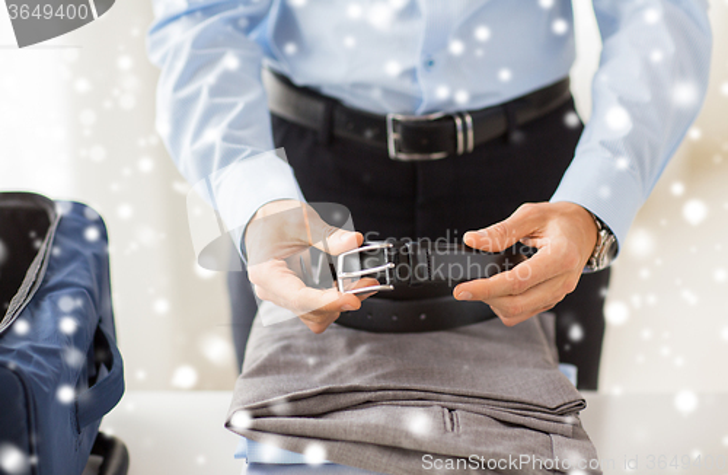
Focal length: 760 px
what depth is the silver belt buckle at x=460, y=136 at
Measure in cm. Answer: 88.0 centimeters
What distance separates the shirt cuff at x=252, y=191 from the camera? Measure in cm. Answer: 78.4 centimeters
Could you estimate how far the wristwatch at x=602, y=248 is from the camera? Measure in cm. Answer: 78.4 centimeters
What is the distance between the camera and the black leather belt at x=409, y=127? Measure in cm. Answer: 87.4 centimeters
